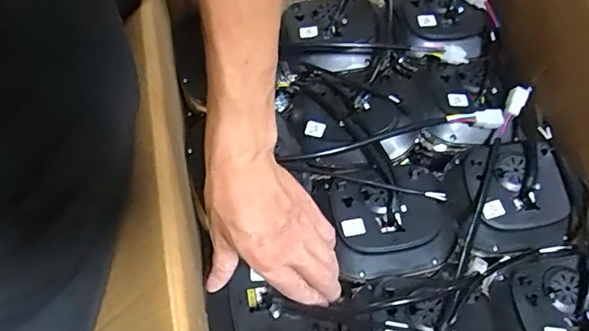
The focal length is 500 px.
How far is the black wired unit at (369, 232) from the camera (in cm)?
50.1
